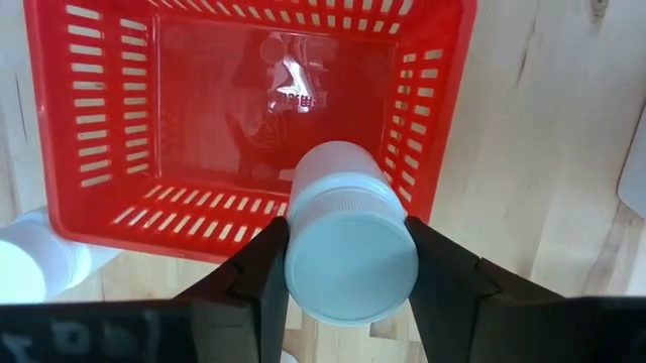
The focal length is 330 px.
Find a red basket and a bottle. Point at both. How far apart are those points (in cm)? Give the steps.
Red basket: pixel (196, 89), depth ~ 17.2 cm
Bottle: pixel (47, 262), depth ~ 13.2 cm
Offset across the image ~ 9.3 cm
Depth offset = 17.2 - 13.2 = 4.0 cm
Total distance = sqrt(offset across the image**2 + depth offset**2) = sqrt(9.3**2 + 4.0**2) = 10.1 cm
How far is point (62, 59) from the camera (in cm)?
12.5
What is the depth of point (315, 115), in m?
0.173
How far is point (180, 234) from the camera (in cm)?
15.7
